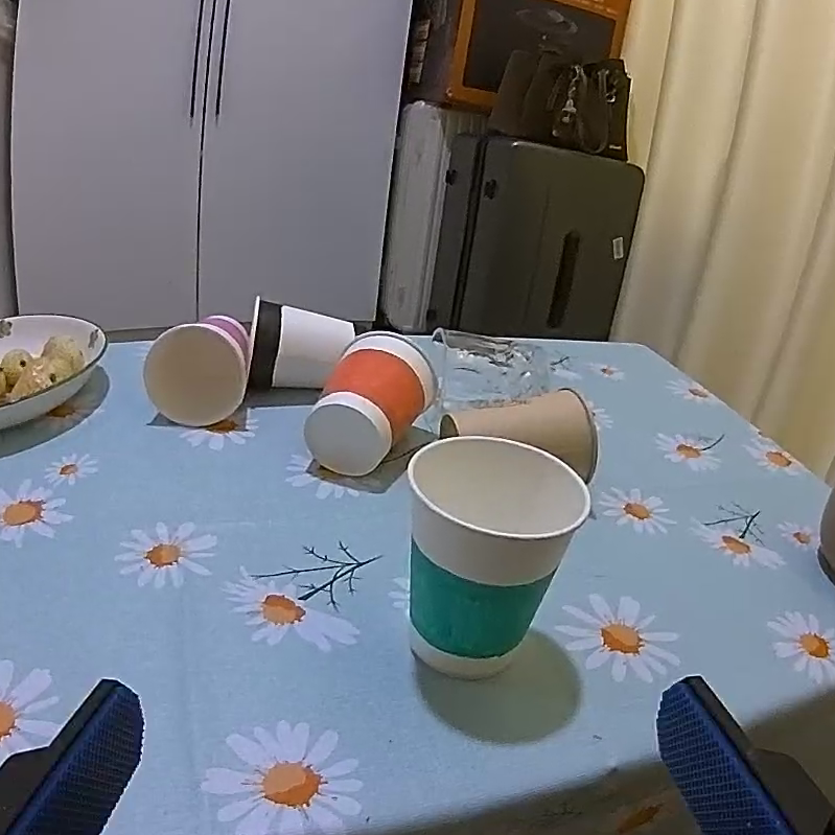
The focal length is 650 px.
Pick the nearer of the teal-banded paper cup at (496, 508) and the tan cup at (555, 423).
teal-banded paper cup
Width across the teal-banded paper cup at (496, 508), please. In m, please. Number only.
0.061
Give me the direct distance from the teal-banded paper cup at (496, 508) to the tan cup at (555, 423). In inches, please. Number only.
4.9
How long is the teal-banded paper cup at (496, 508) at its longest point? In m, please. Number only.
0.104
